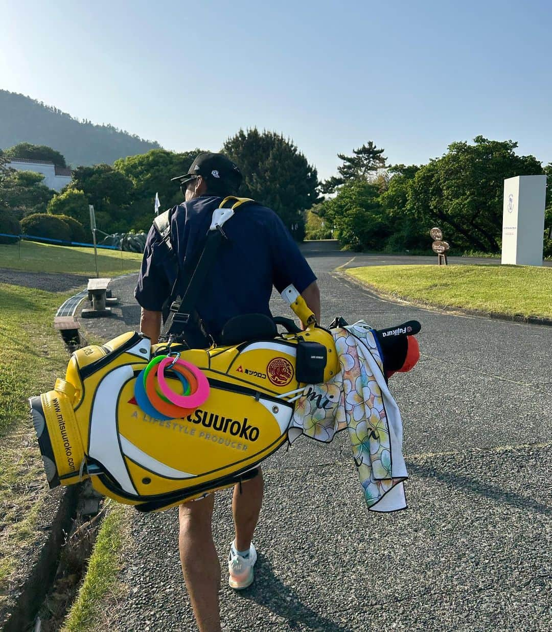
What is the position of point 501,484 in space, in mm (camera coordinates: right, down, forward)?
(1468, 1097, 3240)

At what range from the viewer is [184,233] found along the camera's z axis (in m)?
1.94

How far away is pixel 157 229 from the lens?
2.03m

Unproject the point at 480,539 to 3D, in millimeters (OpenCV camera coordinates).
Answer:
(1091, 1194, 2656)

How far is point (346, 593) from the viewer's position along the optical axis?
2279 mm

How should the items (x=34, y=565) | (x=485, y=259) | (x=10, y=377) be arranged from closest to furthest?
(x=34, y=565) → (x=10, y=377) → (x=485, y=259)

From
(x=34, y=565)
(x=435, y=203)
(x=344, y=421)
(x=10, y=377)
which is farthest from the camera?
(x=435, y=203)

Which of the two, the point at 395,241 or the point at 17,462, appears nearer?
the point at 17,462

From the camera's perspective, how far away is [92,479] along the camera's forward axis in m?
1.42

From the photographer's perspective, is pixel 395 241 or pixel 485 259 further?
pixel 395 241

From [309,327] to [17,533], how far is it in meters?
1.95

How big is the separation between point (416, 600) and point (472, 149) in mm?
32591

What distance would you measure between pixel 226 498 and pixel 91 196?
45663 millimetres

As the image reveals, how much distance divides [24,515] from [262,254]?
208 centimetres

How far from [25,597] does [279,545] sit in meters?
1.22

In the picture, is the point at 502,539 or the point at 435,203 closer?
the point at 502,539

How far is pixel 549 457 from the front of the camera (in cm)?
361

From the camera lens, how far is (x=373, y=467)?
1665 mm

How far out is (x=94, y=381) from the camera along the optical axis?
4.74 feet

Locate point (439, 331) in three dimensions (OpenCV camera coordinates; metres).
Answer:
(2.73, 0.26, 8.31)

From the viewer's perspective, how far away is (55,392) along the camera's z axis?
144 cm

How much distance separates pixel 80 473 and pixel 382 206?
3666 centimetres

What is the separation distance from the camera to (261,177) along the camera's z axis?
144 ft
